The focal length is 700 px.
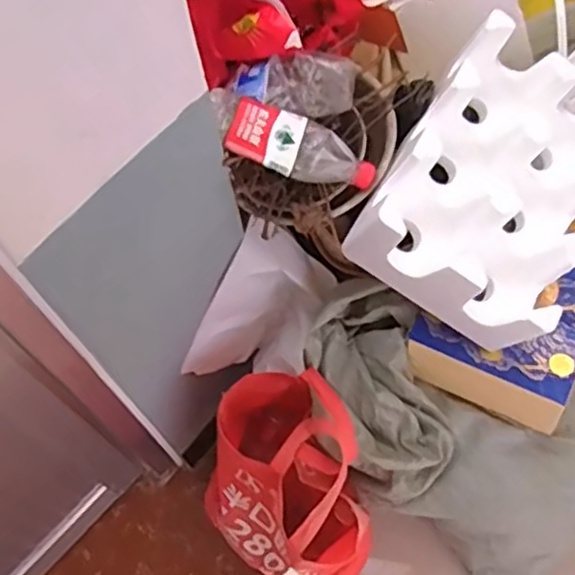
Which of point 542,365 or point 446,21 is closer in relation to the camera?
point 542,365

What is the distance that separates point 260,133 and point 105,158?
22.8cm

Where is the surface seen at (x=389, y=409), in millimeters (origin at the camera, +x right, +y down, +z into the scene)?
(134, 160, 921)

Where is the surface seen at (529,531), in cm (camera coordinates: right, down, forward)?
(34.9, 35.1, 100.2)

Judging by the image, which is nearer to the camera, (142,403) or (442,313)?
(442,313)

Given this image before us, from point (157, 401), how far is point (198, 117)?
1.594 feet

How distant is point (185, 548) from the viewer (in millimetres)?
1188

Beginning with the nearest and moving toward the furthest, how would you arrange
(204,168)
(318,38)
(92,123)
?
(92,123) < (204,168) < (318,38)

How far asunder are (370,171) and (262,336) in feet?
1.184

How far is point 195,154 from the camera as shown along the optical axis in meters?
0.781

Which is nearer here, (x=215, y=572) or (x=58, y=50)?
(x=58, y=50)

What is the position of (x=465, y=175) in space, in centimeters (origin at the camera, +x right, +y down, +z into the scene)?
(22.9, -14.5, 89.1)

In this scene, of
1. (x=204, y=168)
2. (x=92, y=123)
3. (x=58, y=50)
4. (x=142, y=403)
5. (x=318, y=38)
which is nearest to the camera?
(x=58, y=50)

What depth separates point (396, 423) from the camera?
928 mm

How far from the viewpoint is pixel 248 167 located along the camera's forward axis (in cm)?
85.8

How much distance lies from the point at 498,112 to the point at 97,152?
0.568 m

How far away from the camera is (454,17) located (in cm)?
106.5

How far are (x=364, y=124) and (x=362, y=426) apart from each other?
39.8 cm

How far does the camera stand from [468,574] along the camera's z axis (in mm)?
1125

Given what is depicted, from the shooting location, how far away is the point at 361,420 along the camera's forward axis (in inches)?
37.19

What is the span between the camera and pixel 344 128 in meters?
0.887

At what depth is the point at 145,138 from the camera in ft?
2.225

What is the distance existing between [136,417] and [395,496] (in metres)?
0.408
